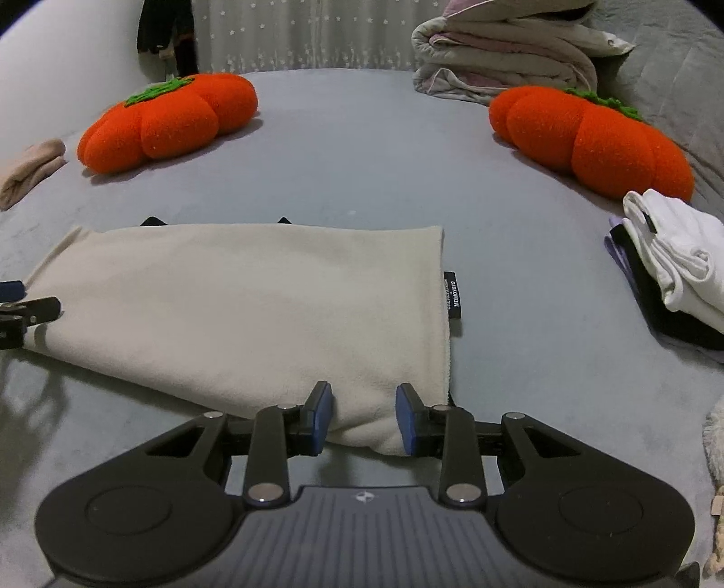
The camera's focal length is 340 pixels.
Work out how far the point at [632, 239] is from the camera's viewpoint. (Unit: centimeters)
roughly 25.4cm

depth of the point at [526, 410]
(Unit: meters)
roughly 0.179m

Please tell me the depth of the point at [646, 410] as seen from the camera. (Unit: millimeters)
roughly 171mm

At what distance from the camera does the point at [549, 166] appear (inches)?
roughly 16.2in

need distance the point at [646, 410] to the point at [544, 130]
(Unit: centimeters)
roughly 38.0cm

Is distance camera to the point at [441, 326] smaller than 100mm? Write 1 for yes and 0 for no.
0

